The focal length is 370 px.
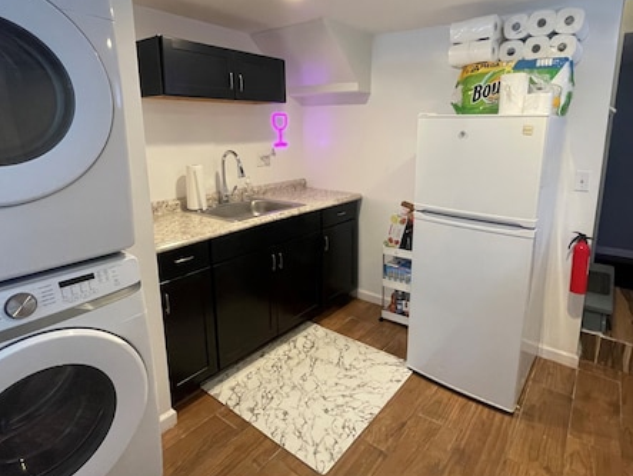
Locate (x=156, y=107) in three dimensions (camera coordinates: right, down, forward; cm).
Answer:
(-99, -83, 229)

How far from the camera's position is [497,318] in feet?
6.24

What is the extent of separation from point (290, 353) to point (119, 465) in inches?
47.1

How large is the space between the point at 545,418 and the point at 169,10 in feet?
10.2

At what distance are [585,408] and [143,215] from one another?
2.42 meters

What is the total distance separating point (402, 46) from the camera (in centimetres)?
251

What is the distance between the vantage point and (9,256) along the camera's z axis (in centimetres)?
101

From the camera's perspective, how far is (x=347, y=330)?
2.78 m

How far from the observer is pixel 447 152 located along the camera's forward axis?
185cm

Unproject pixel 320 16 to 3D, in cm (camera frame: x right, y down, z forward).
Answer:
(3, -140, 218)

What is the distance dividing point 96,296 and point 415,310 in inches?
64.6

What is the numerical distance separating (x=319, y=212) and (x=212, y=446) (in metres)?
1.47

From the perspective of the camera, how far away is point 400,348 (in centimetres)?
256

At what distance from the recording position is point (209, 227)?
2.07m

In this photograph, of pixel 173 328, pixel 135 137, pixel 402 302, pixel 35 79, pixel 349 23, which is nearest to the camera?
pixel 35 79

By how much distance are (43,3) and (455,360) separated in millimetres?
2298

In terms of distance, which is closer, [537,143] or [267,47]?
[537,143]

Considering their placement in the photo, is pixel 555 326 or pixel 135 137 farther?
pixel 555 326

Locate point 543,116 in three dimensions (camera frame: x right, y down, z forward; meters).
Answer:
(1.02, -0.55, 1.54)

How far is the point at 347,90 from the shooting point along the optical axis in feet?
8.66

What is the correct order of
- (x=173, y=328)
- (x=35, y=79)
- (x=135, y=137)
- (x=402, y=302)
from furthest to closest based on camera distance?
(x=402, y=302), (x=173, y=328), (x=135, y=137), (x=35, y=79)

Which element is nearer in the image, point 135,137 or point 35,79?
point 35,79

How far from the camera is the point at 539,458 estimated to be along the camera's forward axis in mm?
1744
